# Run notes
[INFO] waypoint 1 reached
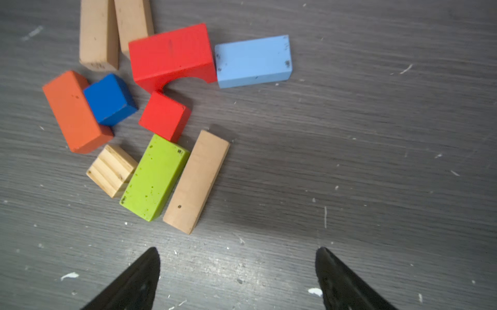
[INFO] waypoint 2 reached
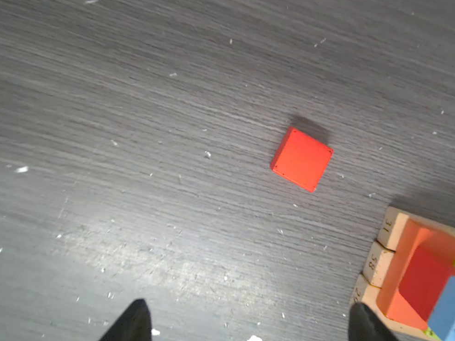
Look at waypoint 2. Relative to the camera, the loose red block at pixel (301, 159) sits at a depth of nineteen centimetres.
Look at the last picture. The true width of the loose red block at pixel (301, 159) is three centimetres.
